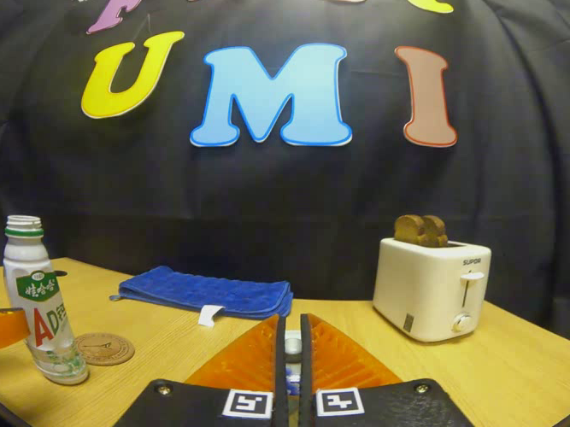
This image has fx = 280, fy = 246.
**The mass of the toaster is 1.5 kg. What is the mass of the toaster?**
The mass of the toaster is 1.5 kg.

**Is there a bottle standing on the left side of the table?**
Yes, there is.

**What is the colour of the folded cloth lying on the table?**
The folded cloth is blue.

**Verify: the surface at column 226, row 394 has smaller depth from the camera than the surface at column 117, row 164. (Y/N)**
Y

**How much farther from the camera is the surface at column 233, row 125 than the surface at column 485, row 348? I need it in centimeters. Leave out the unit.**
30.4

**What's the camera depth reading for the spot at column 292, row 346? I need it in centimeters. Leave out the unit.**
11.1

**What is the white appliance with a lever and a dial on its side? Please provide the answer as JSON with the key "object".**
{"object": "toaster"}

